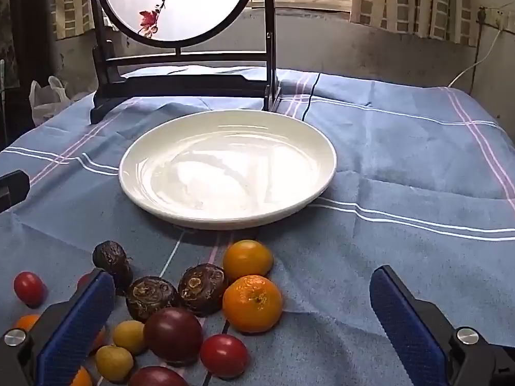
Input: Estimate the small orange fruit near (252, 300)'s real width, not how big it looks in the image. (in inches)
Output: 1.7 inches, roughly.
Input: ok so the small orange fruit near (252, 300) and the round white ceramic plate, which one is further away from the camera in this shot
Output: The round white ceramic plate sits farther back.
